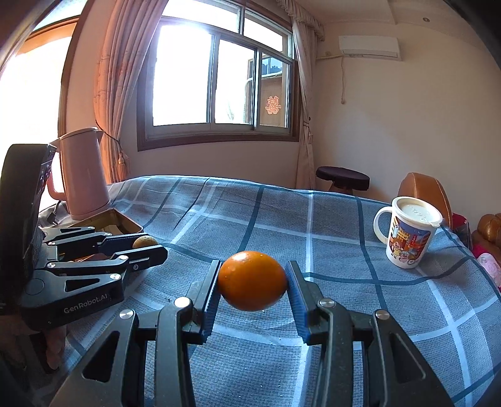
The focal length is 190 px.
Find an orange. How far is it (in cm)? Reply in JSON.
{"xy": [251, 279], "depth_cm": 9.1}
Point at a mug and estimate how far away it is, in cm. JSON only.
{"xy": [415, 222], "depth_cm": 20.1}
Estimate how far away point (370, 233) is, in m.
0.313
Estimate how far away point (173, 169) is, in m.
1.253
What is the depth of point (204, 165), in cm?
143.8
